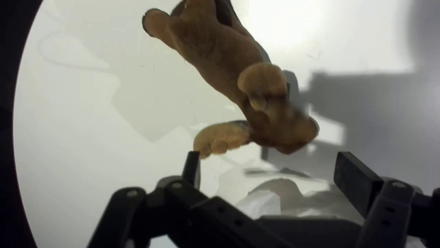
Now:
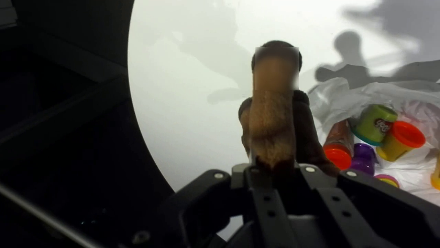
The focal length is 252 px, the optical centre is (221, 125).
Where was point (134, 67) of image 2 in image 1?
[21, 124]
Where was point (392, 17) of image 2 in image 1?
[340, 120]
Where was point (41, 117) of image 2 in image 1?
out of view
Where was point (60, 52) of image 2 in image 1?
out of view
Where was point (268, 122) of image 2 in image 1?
moved
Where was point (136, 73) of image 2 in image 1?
[24, 132]
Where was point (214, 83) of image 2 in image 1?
[121, 163]
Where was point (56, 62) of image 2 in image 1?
out of view
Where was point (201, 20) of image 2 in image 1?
[109, 82]
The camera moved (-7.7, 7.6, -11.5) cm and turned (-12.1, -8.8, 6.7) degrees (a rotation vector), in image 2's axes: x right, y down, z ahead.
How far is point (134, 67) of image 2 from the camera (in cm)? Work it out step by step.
Same point in image 1: (21, 124)
Lens distortion: small
Corrected for the turn = (21, 124) rotated by (12.1, 8.8, -6.7) degrees = (74, 92)
Parallax in x = 74 − 134 = -60 px
Pixels from centre = 74 − 221 = -147 px
Depth = (focal length × move right − pixels from centre × move ahead) / parallax = (252 × (-7.7) − (-147) × (-11.5)) / (-60) = (-1940.4 − 1690.5) / (-60) = -3630.9 / (-60) = 60.5 cm
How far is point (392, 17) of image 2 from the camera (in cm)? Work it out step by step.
Same point in image 1: (340, 120)
Lens distortion: small
Corrected for the turn = (340, 120) rotated by (12.1, 8.8, -6.7) degrees = (392, 44)
Parallax in y = 44 − 17 = 27 px
Pixels from centre = 44 − 125 = -81 px
Depth = (focal length × move down − pixels from centre × move ahead) / parallax = (252 × 7.6 − (-81) × (-11.5)) / 27 = (1915.2 − 931.5) / 27 = 983.7 / 27 = 36.4 cm
